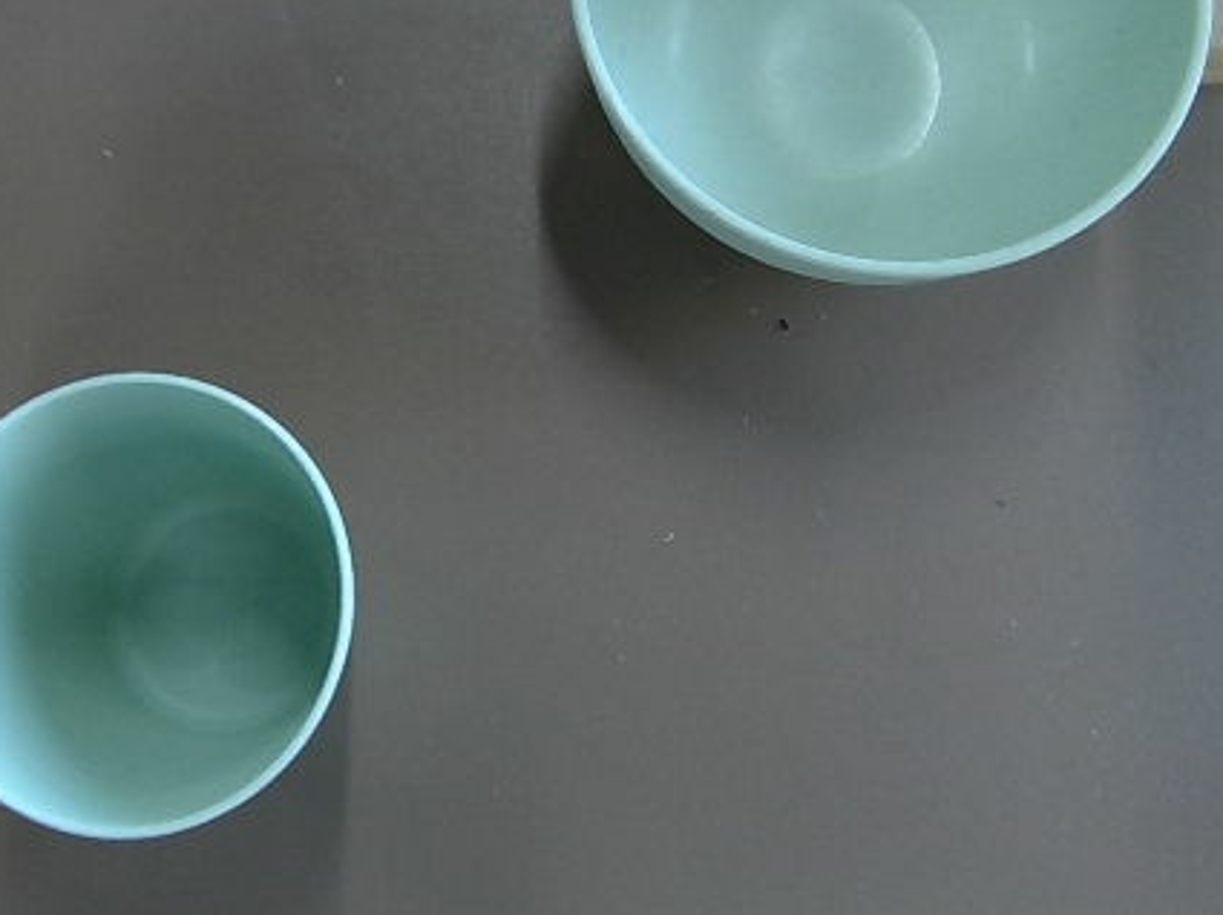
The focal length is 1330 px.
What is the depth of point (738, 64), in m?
0.32
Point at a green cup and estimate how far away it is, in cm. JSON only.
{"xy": [128, 582], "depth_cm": 30.0}
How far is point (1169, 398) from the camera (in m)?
0.32
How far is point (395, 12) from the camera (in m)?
0.33
